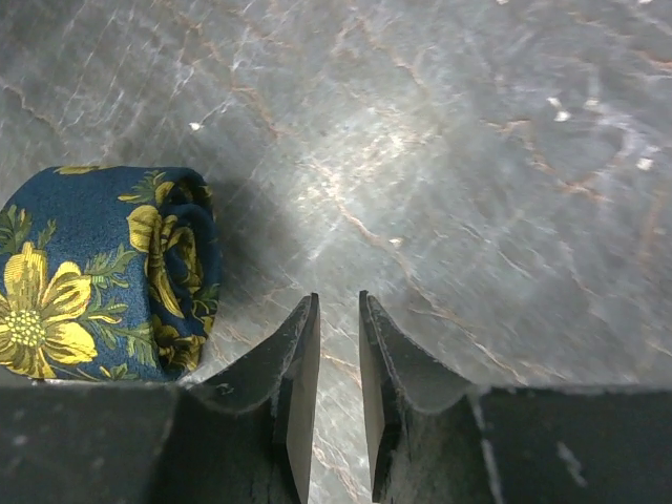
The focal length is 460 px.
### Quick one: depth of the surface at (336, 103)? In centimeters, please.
18.4 cm.

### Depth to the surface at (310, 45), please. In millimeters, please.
186 mm.

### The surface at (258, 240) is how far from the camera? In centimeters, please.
20.2 cm.

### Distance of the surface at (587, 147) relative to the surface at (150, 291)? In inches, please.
6.2 in.

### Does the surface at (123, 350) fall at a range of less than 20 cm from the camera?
Yes.

